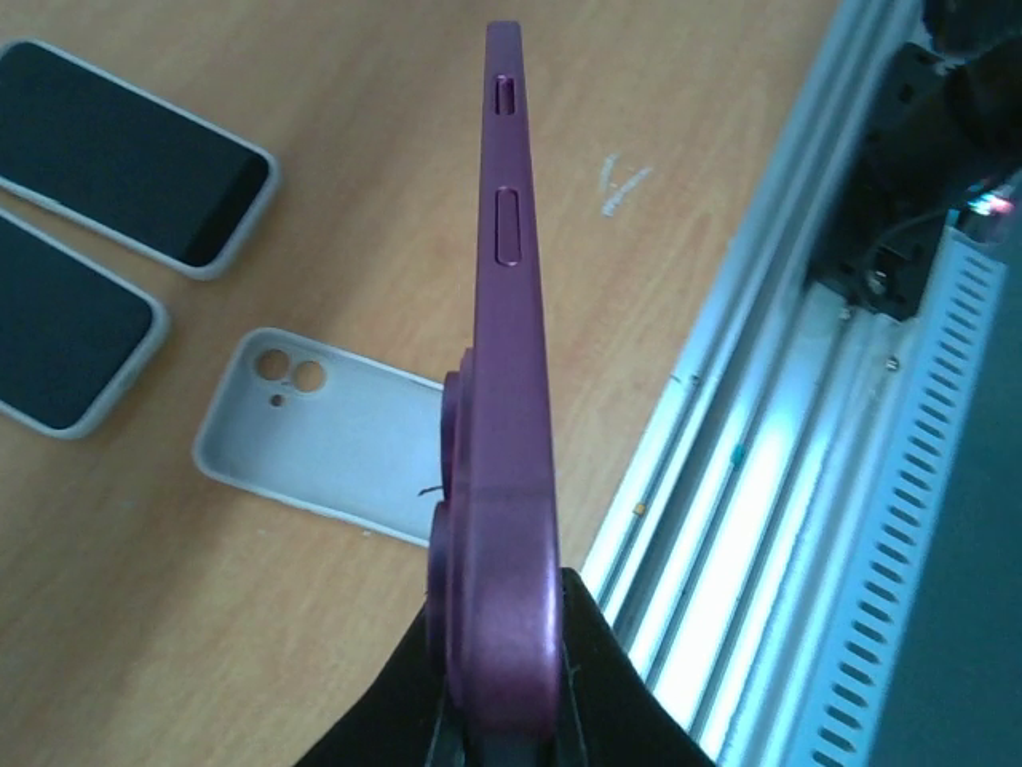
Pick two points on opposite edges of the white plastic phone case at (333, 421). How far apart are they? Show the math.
True span ≈ 7.7 cm
Edges: (305, 508), (356, 355)
Apparent span = √((356 - 305)² + (508 - 355)²) = 161 px
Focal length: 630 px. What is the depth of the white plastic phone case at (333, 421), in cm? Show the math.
Distance = focal length · true span / apparent span = 630 · 7.7 / 161 = 30.1 cm
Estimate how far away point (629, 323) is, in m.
0.34
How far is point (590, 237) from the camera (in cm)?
35.2
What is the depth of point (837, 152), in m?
0.39
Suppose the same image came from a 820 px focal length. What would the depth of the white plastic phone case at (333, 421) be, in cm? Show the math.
Distance = focal length · true span / apparent span = 820 · 7.7 / 161 = 39.2 cm
